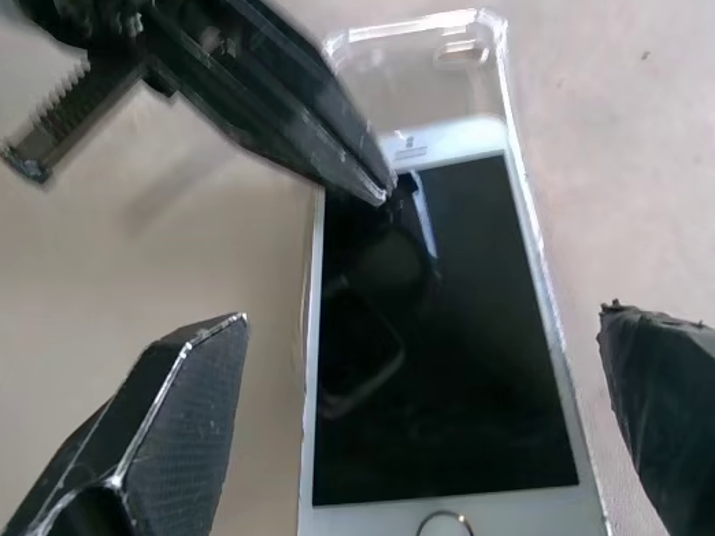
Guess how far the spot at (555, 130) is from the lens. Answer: Measured from the camera, the spot at (555, 130) is 15.8 centimetres away.
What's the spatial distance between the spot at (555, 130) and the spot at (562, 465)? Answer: Taking depth into account, the spot at (555, 130) and the spot at (562, 465) are 10.0 centimetres apart.
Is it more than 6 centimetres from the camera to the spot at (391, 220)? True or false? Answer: true
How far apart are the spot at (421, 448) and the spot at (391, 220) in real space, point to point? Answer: The distance from the spot at (421, 448) to the spot at (391, 220) is 5.8 centimetres.
